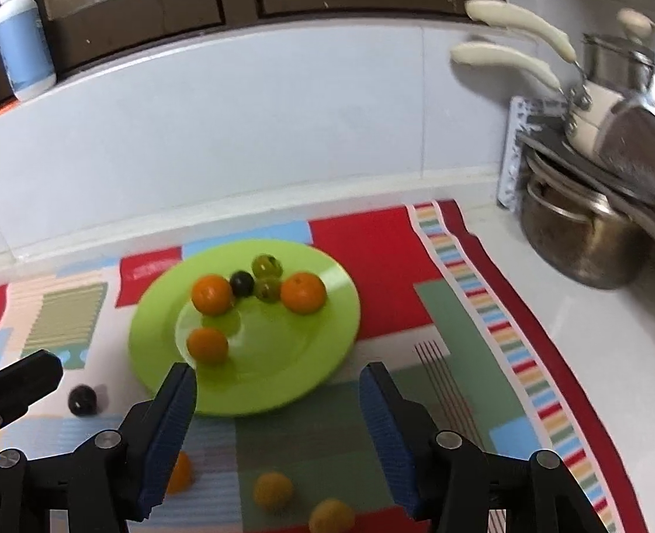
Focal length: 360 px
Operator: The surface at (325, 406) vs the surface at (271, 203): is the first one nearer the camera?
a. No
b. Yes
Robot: b. Yes
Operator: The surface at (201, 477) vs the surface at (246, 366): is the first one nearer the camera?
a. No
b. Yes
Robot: b. Yes
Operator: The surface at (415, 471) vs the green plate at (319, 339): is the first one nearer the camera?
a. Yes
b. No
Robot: a. Yes
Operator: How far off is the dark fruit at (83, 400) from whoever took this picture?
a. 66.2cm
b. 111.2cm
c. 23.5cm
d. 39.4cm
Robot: c. 23.5cm
